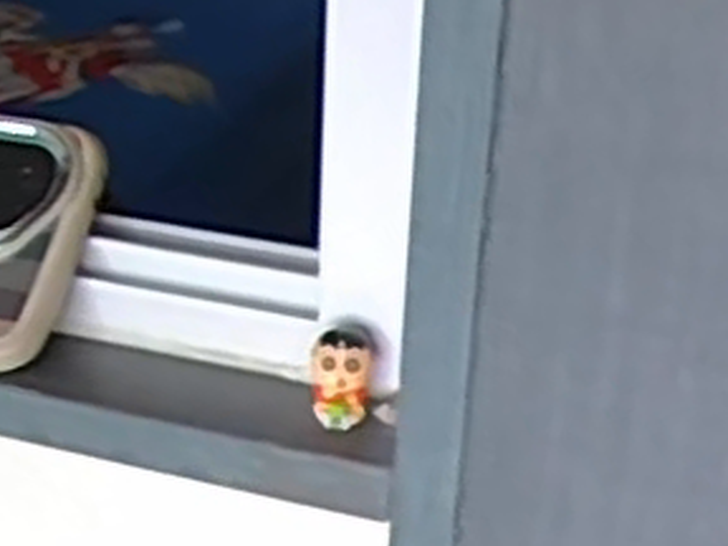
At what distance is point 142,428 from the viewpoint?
381 mm

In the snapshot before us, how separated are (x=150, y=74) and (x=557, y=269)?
3.298ft

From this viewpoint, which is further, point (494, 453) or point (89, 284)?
point (89, 284)

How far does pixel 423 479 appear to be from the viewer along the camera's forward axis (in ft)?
1.190

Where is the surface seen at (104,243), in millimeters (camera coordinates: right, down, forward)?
(-74, -8, 408)

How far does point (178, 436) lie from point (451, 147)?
0.371 ft

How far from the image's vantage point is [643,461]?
1.138 ft

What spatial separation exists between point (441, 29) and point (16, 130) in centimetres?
15.5

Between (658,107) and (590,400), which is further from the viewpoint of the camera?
(590,400)

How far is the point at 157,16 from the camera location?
1417 millimetres

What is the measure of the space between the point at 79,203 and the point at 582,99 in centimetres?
15.8

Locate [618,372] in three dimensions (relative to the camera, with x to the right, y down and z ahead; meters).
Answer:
(0.058, 0.023, 0.338)

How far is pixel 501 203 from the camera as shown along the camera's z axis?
326 mm

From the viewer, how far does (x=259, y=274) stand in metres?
0.401

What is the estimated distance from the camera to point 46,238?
396 mm

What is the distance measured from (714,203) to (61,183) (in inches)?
7.16

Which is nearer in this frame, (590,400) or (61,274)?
(590,400)

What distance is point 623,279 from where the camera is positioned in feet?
1.074

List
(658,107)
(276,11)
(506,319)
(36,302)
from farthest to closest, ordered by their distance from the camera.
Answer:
1. (276,11)
2. (36,302)
3. (506,319)
4. (658,107)

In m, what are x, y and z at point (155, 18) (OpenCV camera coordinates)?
(-0.205, -0.250, 1.415)

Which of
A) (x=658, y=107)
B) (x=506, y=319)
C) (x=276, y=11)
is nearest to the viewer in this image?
(x=658, y=107)

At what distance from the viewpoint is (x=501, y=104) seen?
1.030 ft
